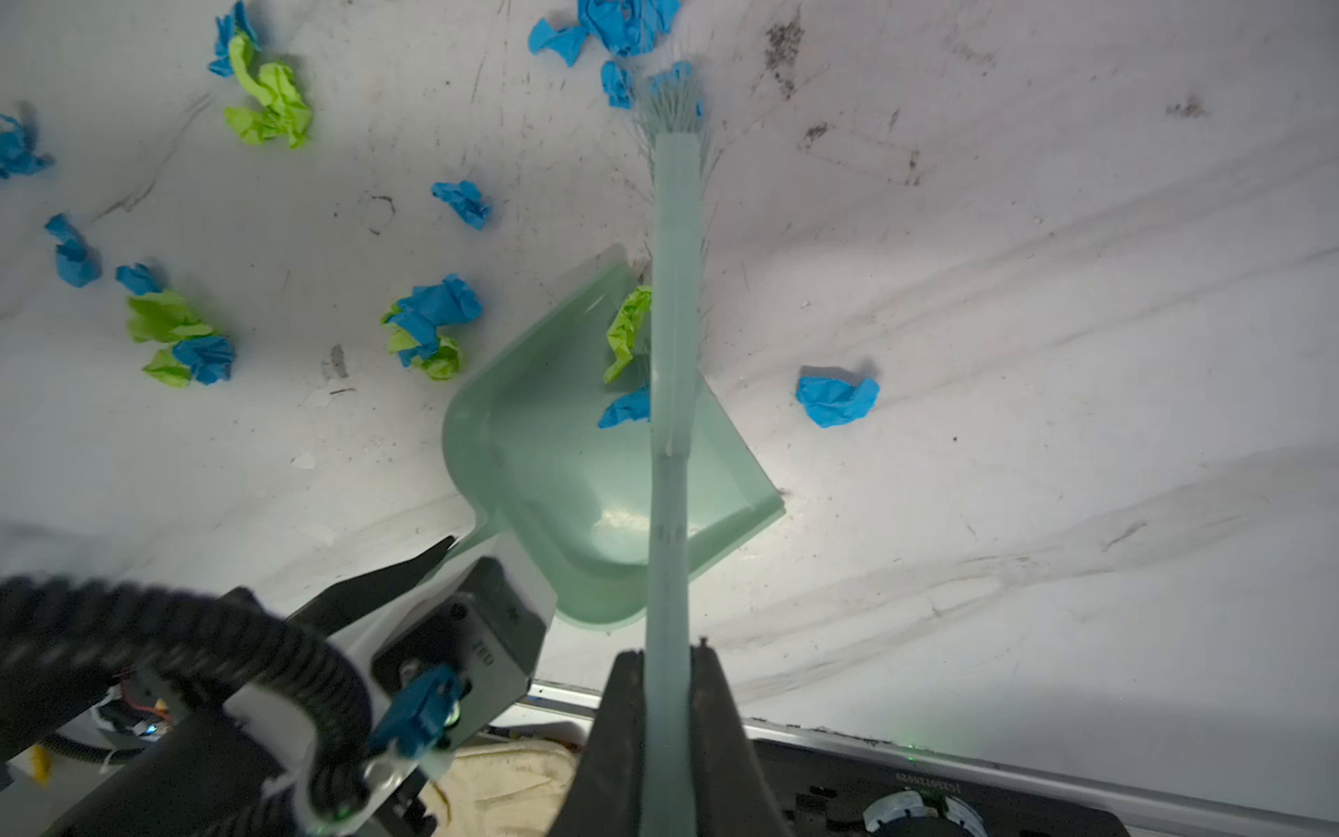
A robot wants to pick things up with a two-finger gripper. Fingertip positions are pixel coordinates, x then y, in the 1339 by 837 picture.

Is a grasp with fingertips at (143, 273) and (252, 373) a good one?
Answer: Yes

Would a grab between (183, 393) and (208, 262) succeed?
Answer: No

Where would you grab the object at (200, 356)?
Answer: [[167, 280], [218, 392]]

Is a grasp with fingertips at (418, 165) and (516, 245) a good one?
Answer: Yes

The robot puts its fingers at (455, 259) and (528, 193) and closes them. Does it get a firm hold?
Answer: No

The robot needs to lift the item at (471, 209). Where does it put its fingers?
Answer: [[448, 231], [494, 172]]

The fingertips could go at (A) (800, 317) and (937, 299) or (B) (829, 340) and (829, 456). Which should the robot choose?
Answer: B

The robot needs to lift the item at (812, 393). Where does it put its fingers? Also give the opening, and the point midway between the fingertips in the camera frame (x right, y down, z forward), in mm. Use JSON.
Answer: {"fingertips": [[829, 462], [840, 335]], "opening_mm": 58, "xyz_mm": [83, -2, 226]}

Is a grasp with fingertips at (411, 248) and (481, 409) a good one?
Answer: No

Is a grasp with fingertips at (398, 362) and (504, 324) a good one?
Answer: Yes

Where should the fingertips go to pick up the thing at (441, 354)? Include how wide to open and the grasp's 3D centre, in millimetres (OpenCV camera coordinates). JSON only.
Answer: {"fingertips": [[424, 395], [459, 243]], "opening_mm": 81, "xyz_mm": [-117, -41, 251]}

